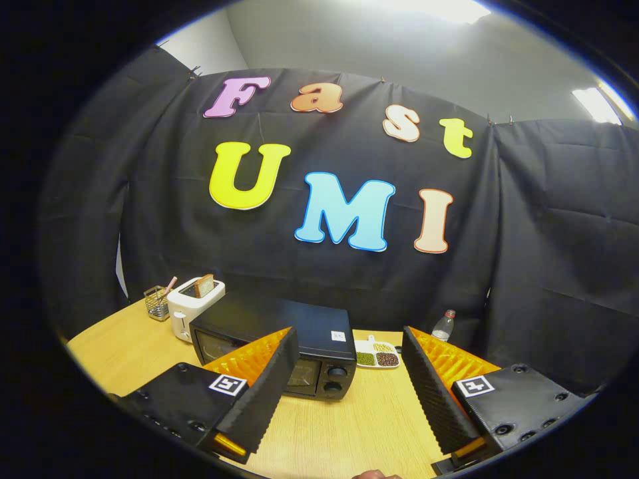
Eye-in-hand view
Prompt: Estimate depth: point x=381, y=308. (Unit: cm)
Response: 85.5 centimeters.

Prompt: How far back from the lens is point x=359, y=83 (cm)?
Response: 78.4 centimeters.

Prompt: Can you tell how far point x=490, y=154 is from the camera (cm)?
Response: 78.2 centimeters.

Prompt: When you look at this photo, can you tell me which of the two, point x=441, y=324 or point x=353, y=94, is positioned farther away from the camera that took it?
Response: Point x=353, y=94.

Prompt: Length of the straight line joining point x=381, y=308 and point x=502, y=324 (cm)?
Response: 58.6 centimeters.

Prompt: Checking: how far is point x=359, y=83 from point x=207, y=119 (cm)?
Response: 77.7 centimeters.

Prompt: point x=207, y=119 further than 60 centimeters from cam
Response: Yep.

